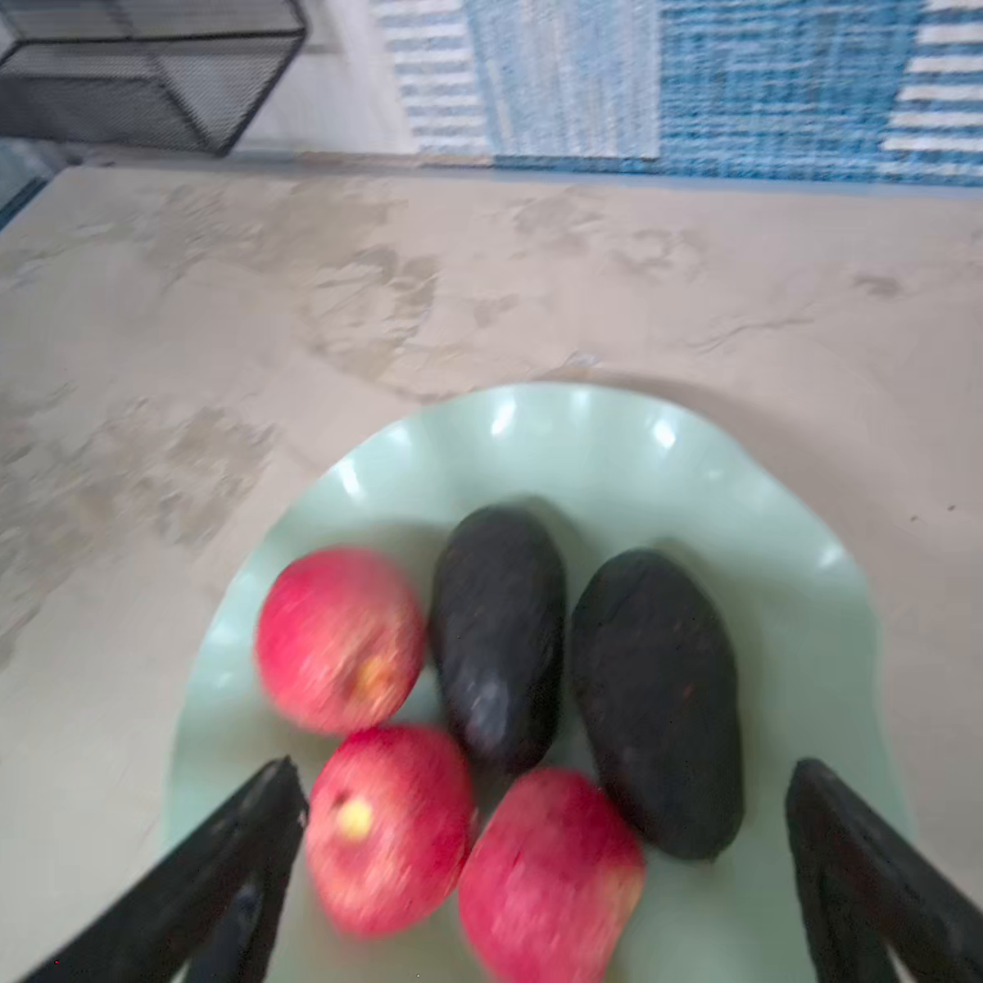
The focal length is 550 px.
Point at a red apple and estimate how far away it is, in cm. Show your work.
Pixel: (554, 868)
Edges: (475, 846), (628, 918)
Span in pixels = sqrt((628 - 475)^2 + (918 - 846)^2) = 169 px
Real span ≈ 4.8 cm
Depth = focal length * real span / span in pixels = 550 * 4.8 / 169 = 15.6 cm
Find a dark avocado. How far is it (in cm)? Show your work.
Pixel: (653, 667)
Edges: (583, 716), (736, 695)
Span in pixels = sqrt((736 - 583)^2 + (716 - 695)^2) = 154 px
Real span ≈ 4.9 cm
Depth = focal length * real span / span in pixels = 550 * 4.9 / 154 = 17.5 cm
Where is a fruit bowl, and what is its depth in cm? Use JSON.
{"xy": [626, 468], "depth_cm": 22.4}
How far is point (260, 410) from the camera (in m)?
0.338
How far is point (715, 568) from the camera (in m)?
0.204
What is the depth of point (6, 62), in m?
0.472
